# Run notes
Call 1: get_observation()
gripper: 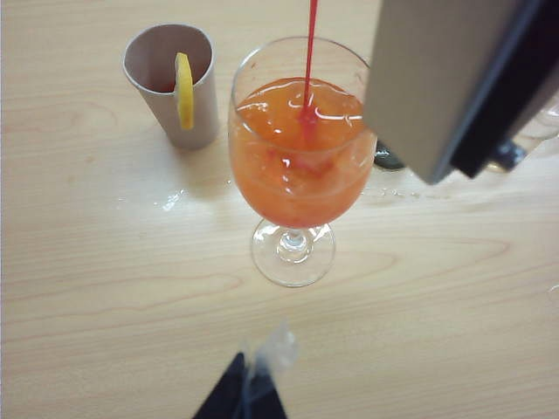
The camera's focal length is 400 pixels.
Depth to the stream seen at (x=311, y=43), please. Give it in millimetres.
186 millimeters
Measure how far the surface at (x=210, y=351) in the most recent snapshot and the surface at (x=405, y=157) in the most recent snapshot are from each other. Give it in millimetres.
277 millimeters
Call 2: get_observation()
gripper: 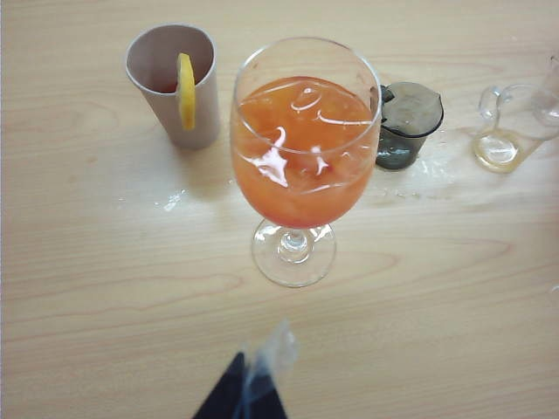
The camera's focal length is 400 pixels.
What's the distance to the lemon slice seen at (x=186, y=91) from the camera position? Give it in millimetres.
277 millimeters
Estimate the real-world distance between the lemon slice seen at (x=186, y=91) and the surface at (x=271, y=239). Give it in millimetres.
143 millimeters
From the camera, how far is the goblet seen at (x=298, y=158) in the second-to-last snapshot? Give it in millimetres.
170 millimeters
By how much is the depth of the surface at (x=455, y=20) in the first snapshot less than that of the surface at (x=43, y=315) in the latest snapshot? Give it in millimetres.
269 millimeters
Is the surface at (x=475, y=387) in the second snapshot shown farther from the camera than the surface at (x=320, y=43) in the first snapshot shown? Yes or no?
yes
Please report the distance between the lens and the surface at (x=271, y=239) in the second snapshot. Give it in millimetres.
351 millimeters
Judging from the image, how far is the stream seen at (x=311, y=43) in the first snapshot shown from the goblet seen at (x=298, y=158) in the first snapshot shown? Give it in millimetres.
59 millimeters
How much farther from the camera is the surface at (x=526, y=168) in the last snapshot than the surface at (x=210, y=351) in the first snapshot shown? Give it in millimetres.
73 millimeters
